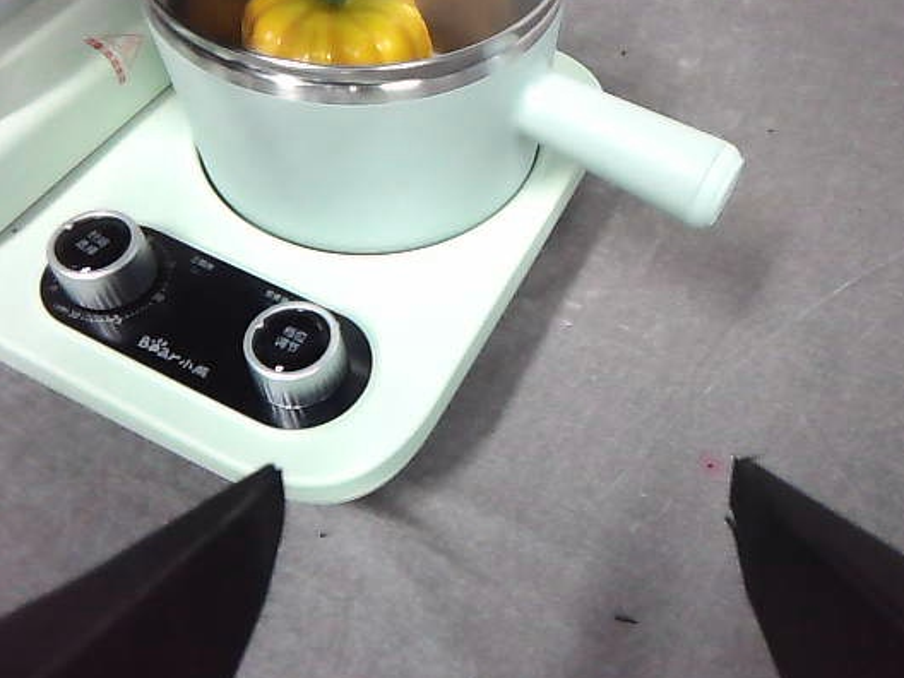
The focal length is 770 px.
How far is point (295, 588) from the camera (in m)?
0.293
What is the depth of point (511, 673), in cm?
28.1
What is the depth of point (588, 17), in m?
0.506
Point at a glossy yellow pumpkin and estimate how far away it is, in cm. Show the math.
Position in the image: (329, 14)
Edges: (245, 11), (418, 11)
Size in pixels = 418 − 245 = 173 px
Actual size ≈ 7.2 cm
Distance = focal length × actual size / size in pixels = 770 × 7.2 / 173 = 32.0 cm
